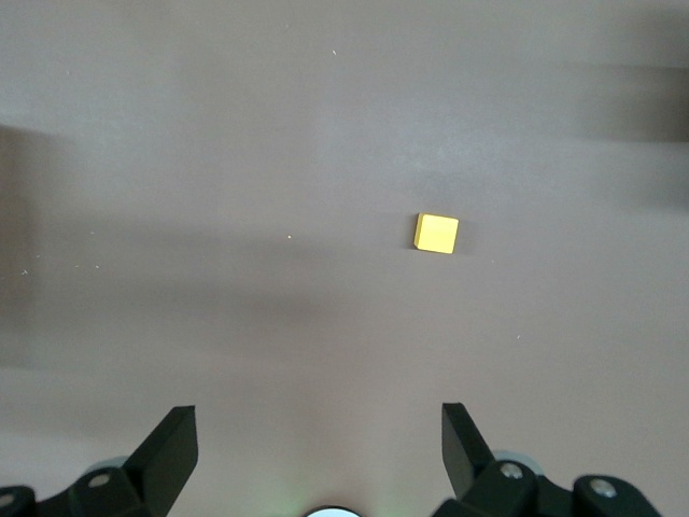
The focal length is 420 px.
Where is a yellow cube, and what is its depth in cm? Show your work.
Position in the image: (436, 231)
Edges: (417, 230), (455, 236)
Size in the image = √((455 - 417)² + (236 - 230)²) = 38 px
Physical size ≈ 5.4 cm
Depth = focal length × physical size / size in the image = 420 × 5.4 / 38 = 59.7 cm
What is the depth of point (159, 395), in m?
0.700
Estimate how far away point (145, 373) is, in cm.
69.3
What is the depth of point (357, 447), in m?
0.700
